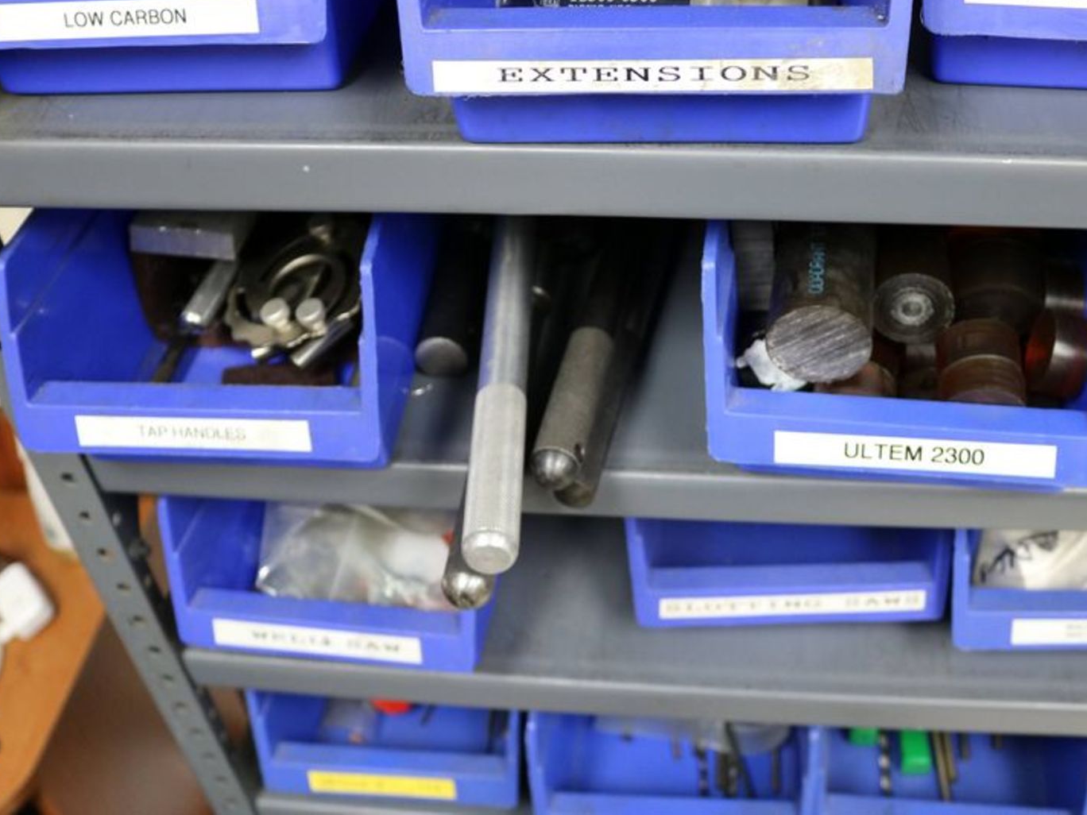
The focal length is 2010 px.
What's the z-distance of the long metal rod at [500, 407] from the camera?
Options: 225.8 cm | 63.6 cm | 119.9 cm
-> 63.6 cm
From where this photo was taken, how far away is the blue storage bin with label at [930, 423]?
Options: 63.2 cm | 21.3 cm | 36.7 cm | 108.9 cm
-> 63.2 cm
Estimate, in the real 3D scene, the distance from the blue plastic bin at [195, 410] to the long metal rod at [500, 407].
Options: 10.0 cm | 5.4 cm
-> 10.0 cm
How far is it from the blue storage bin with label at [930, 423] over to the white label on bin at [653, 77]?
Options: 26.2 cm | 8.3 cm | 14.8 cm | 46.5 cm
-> 14.8 cm
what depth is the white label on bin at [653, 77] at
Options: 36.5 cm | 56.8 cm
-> 56.8 cm
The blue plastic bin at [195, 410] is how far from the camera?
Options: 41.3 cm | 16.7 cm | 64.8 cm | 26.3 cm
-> 64.8 cm
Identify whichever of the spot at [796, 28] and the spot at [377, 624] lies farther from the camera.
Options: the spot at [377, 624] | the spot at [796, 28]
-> the spot at [377, 624]
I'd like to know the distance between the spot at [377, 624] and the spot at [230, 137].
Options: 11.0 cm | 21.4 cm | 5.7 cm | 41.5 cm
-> 21.4 cm
